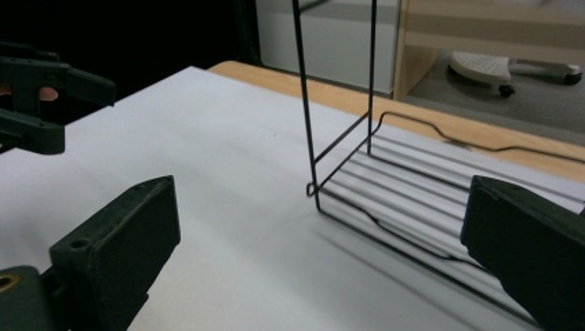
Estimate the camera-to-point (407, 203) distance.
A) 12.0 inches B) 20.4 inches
A
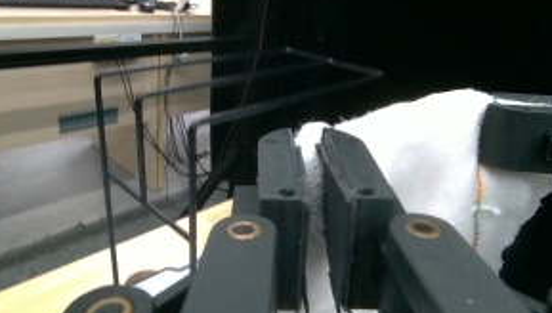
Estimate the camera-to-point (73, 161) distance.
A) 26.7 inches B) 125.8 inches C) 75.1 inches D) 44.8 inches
C
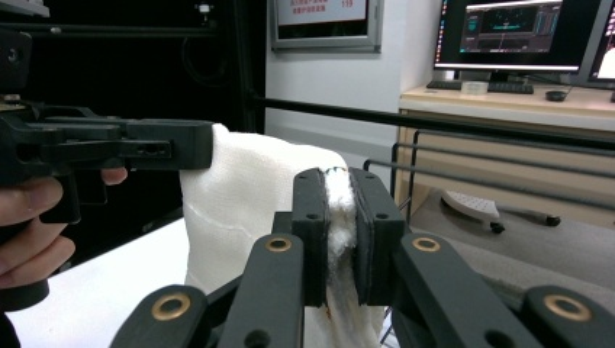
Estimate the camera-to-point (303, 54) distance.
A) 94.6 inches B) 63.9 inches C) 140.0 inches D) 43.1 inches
B
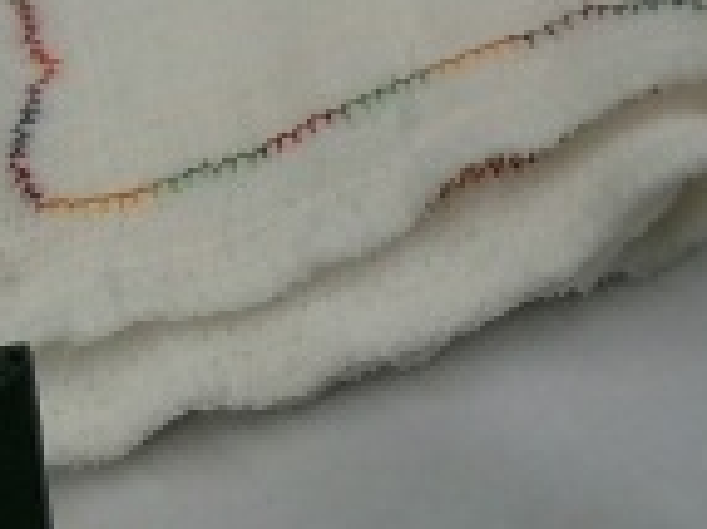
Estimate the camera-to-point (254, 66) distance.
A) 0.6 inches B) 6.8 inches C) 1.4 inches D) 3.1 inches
B
